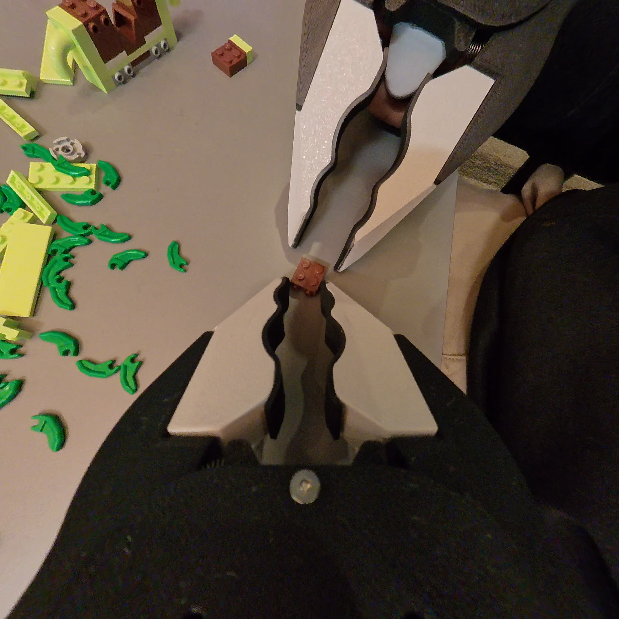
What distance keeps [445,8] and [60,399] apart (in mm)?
231

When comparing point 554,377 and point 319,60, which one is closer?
point 319,60

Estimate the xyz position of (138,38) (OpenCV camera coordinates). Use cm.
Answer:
(-10.6, -16.7, 16.0)

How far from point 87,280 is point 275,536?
15.6 cm

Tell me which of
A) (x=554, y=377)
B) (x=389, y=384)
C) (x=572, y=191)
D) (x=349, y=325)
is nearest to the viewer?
(x=389, y=384)

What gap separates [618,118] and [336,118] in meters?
0.243

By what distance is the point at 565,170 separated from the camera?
258 millimetres

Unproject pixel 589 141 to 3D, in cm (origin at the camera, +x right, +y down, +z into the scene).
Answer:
(23.7, -14.2, 22.0)

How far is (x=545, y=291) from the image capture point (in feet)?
0.488

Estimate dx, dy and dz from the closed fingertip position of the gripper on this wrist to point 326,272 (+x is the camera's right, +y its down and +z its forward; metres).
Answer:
(0.011, -0.008, 0.008)

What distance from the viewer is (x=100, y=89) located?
0.164 m

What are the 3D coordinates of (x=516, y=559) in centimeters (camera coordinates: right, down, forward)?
(3.3, 4.0, 4.2)

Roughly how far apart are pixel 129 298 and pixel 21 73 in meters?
0.146

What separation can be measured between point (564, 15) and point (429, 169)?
0.062 metres

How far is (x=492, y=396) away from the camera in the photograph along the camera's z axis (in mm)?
152

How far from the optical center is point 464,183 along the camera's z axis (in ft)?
0.760

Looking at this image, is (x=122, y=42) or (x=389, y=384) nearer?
(x=389, y=384)

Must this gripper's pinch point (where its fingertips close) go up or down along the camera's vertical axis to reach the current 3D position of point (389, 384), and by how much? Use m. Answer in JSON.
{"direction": "down", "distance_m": 0.036}

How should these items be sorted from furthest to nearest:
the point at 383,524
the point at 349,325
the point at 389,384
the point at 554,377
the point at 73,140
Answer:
the point at 73,140 > the point at 554,377 > the point at 349,325 > the point at 389,384 > the point at 383,524

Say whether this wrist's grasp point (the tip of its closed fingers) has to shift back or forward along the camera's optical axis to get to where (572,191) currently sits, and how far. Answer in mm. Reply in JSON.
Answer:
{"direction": "forward", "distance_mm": 46}

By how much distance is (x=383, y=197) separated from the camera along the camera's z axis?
0.126 metres

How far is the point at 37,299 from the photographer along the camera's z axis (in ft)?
0.433

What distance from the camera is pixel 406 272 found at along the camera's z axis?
169mm

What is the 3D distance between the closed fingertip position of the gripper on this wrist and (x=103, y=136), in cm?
15.4

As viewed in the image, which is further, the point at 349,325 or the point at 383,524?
the point at 349,325

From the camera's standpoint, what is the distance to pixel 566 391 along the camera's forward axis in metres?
0.125

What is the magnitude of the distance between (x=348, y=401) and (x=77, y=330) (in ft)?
0.467
